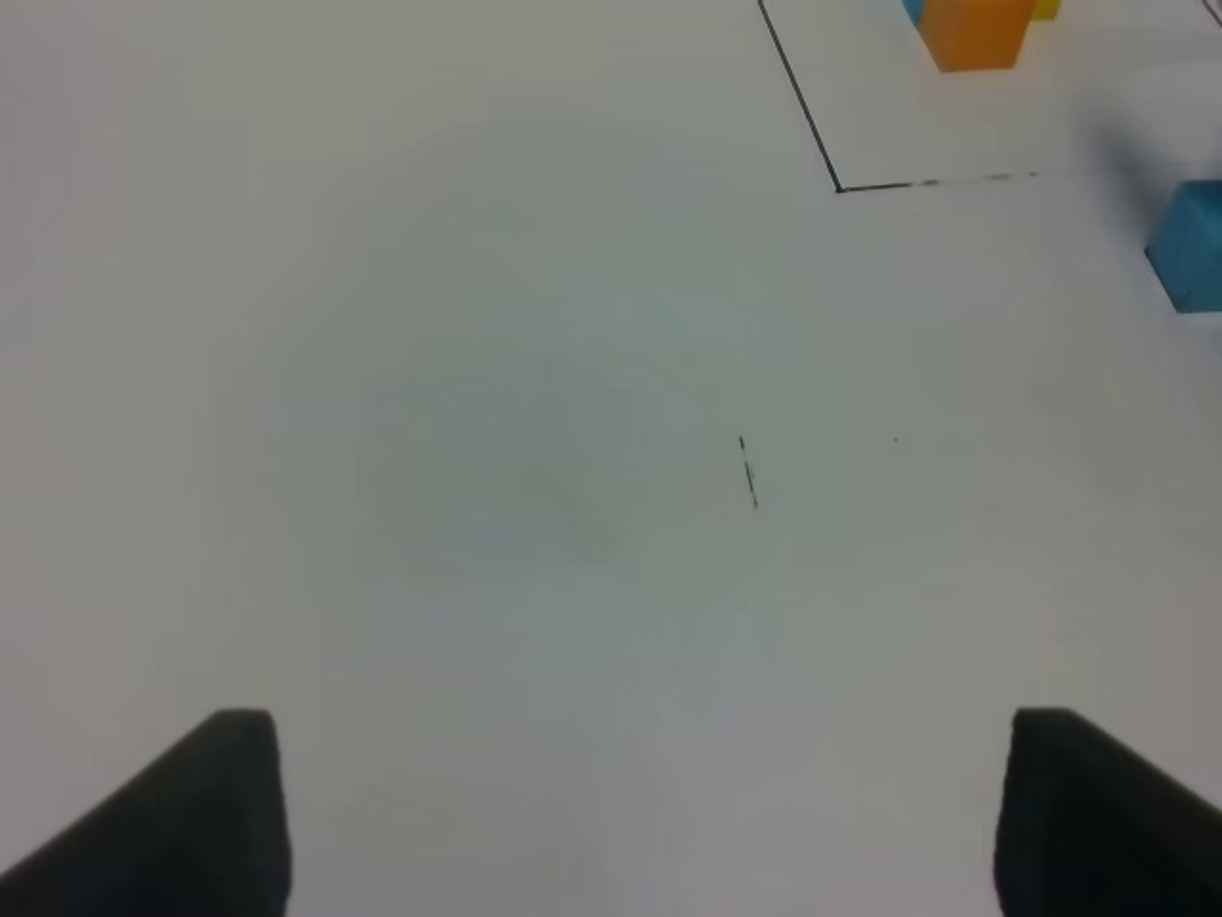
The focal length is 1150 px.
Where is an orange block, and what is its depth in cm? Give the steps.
Location: (969, 33)
Edges: (923, 36), (1024, 36)
Apparent size = 1024 − 923 = 101 px
Real size ≈ 5.0 cm
Distance = focal length × real size ÷ apparent size = 1150 × 5.0 ÷ 101 = 56.9 cm
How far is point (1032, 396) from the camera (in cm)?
46.7
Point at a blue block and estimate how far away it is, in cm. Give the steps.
Location: (1186, 247)
Edges: (1183, 184), (1183, 310)
Apparent size = 310 − 184 = 126 px
Real size ≈ 5.2 cm
Distance = focal length × real size ÷ apparent size = 1150 × 5.2 ÷ 126 = 47.5 cm
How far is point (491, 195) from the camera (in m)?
0.524
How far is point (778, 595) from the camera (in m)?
0.408
